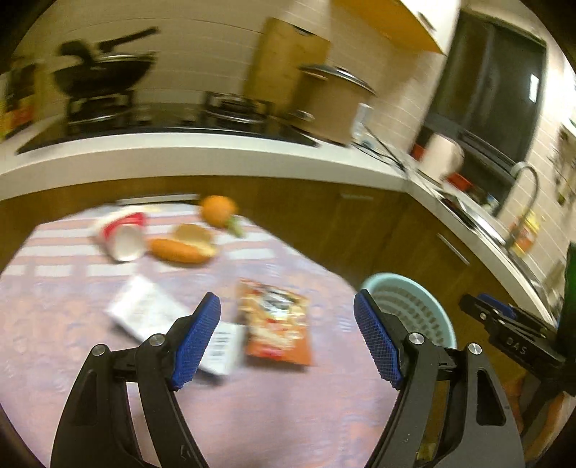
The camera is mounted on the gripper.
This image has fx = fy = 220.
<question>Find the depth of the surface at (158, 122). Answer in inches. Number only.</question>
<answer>13.3</answer>
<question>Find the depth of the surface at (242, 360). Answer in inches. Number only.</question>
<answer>7.7</answer>
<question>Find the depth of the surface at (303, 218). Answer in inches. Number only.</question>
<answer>22.1</answer>
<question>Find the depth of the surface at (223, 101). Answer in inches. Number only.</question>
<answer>20.7</answer>
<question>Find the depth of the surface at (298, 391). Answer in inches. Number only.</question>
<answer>7.3</answer>
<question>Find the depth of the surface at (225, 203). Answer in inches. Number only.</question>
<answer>13.3</answer>
